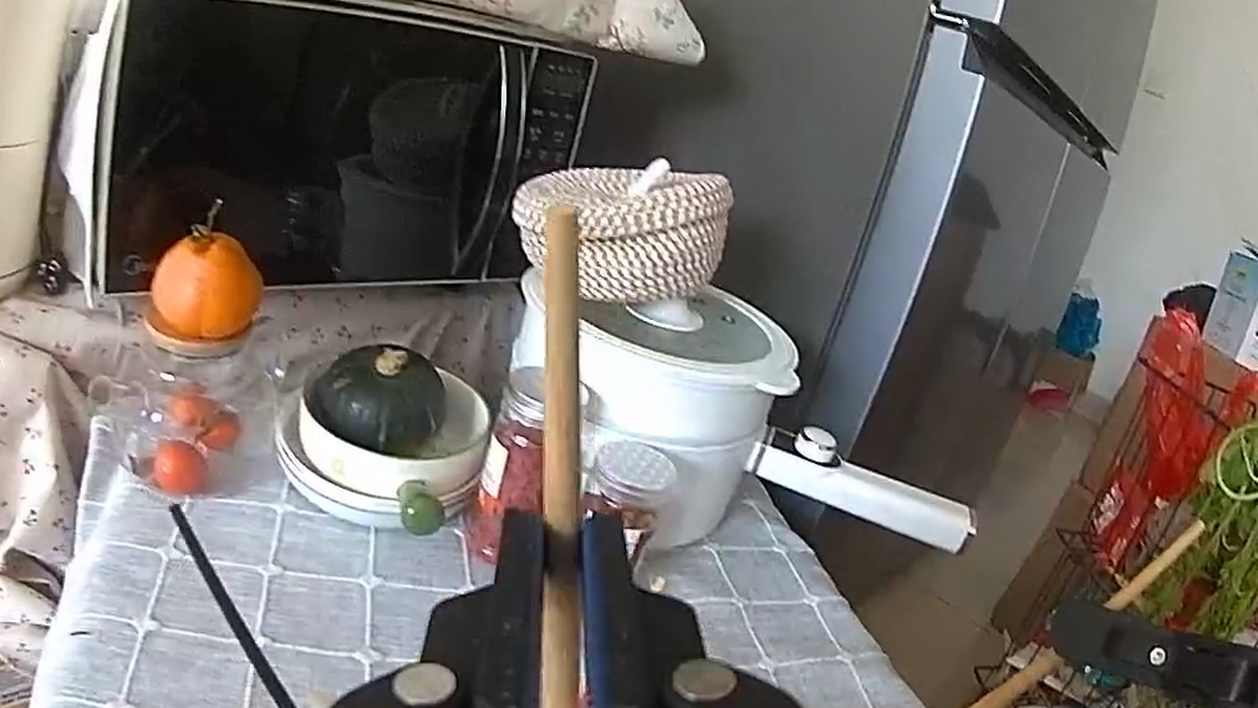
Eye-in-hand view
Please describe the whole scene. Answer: A gripper holds a wooden stick upright in front of a table covered with a grey and white checked cloth. On the table are a microwave, a lidded pot with a woven basket on top, jars, a squash in a bowl and some orange fruit. A large grey fridge stands behind, and a wire rack with red bags and leafy greens is off to the right.
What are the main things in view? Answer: Microwave, fridge, white pot, woven basket, jars, squash, bowl, orange fruit, wooden stick
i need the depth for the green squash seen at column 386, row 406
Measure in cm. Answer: 55.5
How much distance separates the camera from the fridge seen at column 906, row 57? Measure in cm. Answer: 65.2
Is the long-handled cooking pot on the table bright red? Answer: No, the pot is white.
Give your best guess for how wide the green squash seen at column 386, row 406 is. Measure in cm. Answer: 9.9
